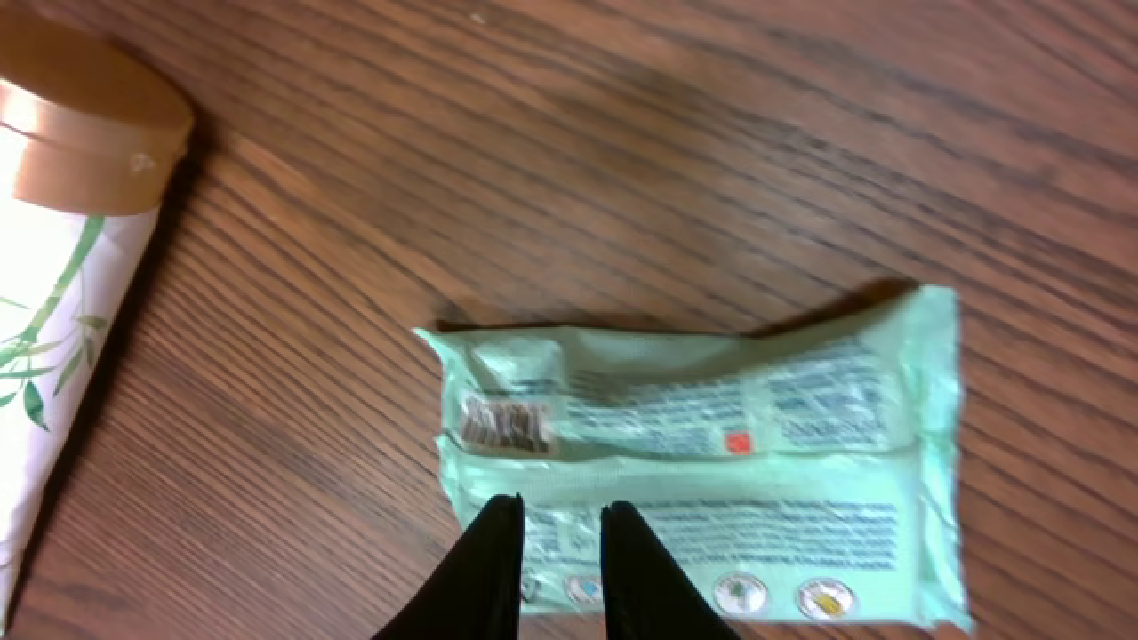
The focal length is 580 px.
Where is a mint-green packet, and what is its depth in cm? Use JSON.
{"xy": [772, 443], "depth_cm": 13.6}
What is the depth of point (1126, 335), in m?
0.14
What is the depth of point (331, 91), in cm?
15.6
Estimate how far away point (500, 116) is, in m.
0.15
